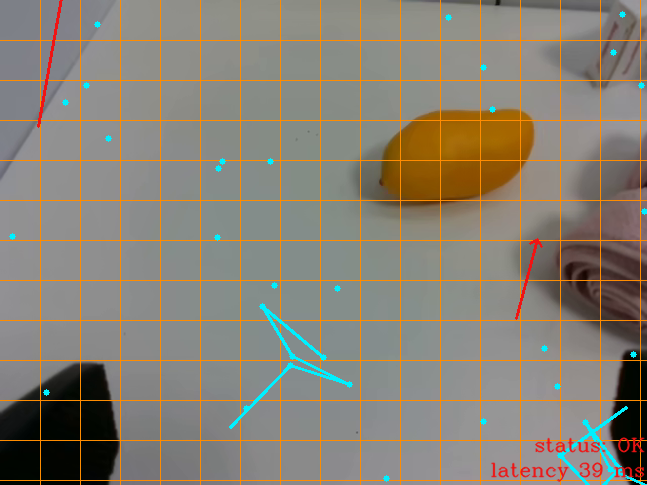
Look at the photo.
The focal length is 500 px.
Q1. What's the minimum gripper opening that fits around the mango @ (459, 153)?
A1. about 2.5in

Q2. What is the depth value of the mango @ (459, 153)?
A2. about 13.6in

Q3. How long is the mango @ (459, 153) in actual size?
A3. about 4.2in

